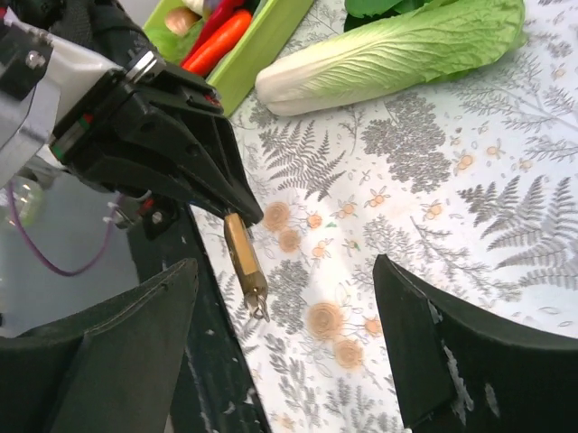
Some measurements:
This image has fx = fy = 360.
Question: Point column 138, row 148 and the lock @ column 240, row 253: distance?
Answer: 8.5 centimeters

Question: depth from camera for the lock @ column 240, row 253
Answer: 21.9 centimeters

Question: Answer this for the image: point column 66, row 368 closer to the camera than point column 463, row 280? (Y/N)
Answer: Y

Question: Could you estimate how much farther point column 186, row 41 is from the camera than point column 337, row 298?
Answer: 19.2 centimeters

